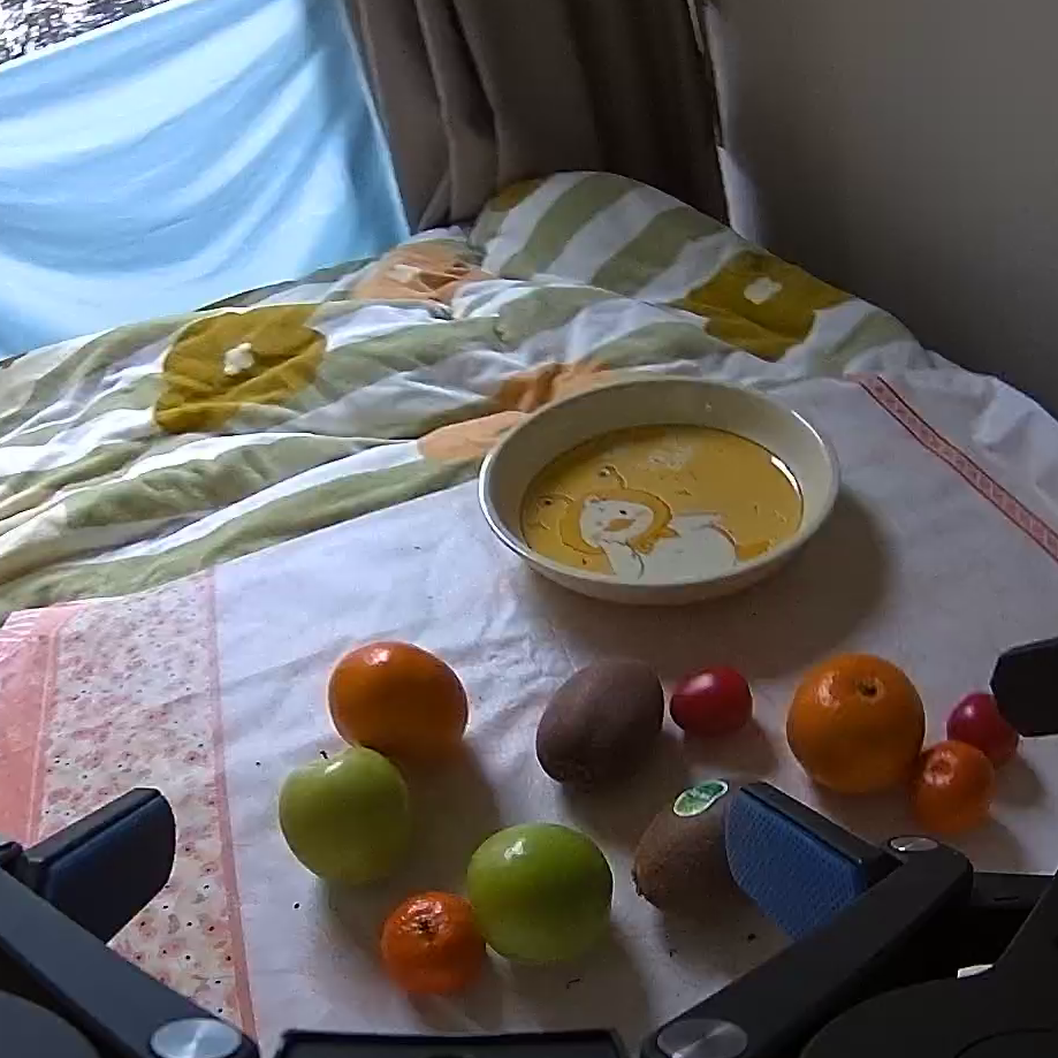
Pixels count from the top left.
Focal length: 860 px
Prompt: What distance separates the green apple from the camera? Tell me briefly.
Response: The camera is 27.9cm from the green apple.

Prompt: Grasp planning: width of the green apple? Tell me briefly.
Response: Roughly 5.1cm.

